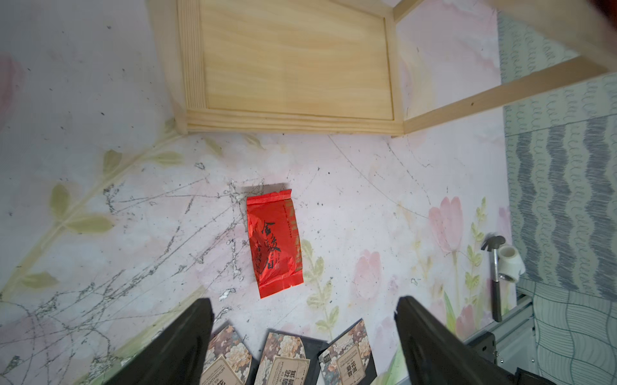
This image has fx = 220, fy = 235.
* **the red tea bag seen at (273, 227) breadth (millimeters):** 55
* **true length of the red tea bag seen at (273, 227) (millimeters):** 101
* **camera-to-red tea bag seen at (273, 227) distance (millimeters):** 234
